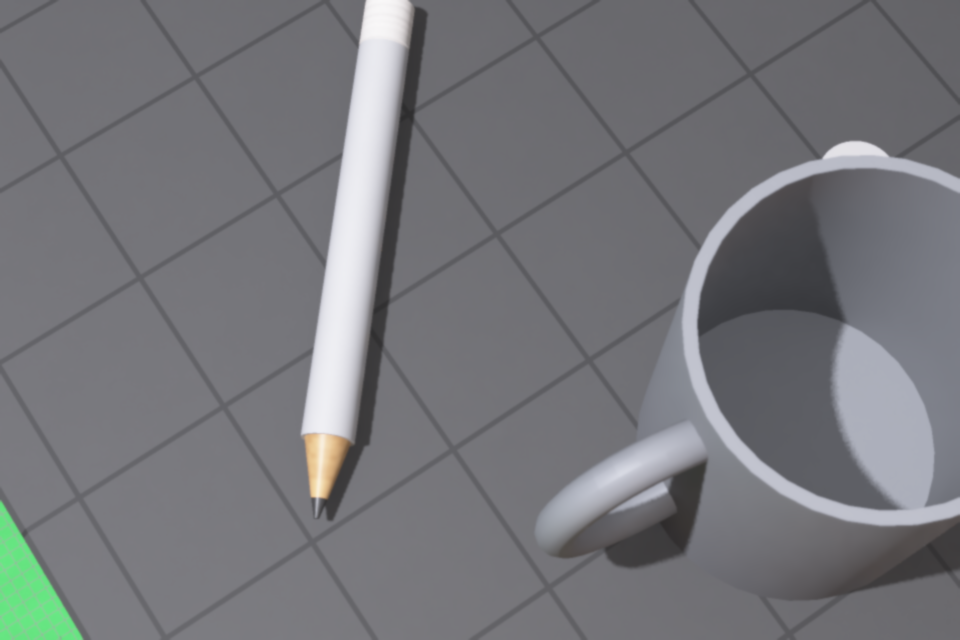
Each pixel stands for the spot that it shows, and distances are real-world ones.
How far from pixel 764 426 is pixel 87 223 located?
0.628ft

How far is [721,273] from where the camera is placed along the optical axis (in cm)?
37.4

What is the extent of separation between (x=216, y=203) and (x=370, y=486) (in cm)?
9.1

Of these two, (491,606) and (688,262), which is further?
(688,262)

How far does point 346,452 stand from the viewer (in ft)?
1.355

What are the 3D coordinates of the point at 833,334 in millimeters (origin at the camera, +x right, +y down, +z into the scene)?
(94, 4, 427)

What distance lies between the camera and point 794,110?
17.82 inches

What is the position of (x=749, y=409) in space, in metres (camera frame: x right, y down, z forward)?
(0.071, 0.023, 0.421)

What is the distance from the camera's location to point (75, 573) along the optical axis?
16.14 inches

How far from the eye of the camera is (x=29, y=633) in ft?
3.369

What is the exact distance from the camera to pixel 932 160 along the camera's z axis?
44.8 centimetres

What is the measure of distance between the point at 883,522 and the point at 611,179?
15.7 centimetres

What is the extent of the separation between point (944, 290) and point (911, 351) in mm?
39

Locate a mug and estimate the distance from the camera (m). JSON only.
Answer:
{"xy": [800, 388], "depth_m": 0.422}

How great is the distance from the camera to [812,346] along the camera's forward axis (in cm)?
42.6

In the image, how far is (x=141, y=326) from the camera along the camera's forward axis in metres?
0.431

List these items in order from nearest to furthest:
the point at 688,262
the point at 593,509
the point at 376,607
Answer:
1. the point at 593,509
2. the point at 376,607
3. the point at 688,262

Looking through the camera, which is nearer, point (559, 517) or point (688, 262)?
point (559, 517)
